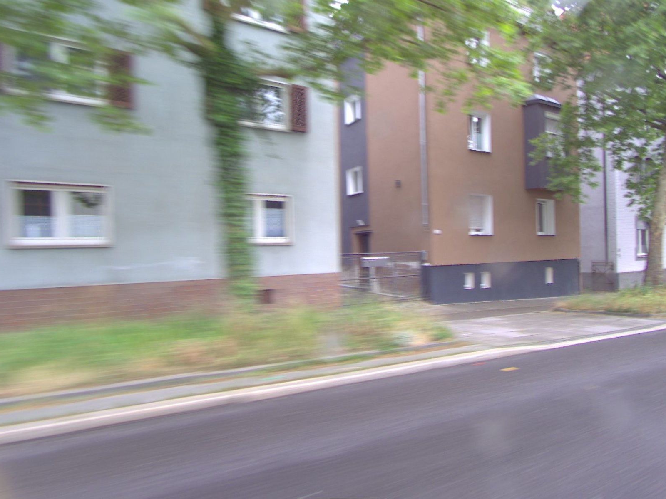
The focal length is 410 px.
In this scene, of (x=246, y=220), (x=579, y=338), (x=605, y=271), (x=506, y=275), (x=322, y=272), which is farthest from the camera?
(x=605, y=271)

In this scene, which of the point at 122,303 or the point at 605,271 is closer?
the point at 122,303

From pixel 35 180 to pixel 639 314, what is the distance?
1441 centimetres

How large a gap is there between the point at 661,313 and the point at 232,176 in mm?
10459

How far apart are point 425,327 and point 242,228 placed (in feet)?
10.4

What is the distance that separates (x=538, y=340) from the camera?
6.86 metres

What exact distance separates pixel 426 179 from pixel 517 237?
5322mm

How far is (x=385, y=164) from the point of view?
16751 mm

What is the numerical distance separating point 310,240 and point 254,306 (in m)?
6.41

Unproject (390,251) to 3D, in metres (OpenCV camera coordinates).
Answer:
(2.01, 0.07, 14.38)

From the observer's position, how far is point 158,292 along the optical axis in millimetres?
10201

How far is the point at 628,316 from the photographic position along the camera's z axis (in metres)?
9.51

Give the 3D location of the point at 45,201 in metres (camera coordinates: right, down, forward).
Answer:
(-8.39, -1.33, 12.09)

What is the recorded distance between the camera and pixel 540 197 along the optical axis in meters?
18.5

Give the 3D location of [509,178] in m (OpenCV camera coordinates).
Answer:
(7.30, -2.82, 16.80)

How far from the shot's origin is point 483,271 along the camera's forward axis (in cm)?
1628

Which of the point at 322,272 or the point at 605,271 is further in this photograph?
the point at 605,271

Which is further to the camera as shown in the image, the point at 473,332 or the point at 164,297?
the point at 164,297

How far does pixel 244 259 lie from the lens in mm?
6019

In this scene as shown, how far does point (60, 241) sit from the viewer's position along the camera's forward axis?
367 inches

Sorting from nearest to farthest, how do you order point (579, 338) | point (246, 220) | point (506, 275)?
point (246, 220)
point (579, 338)
point (506, 275)

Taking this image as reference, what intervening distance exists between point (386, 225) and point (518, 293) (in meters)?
6.25

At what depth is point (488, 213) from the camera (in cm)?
1625
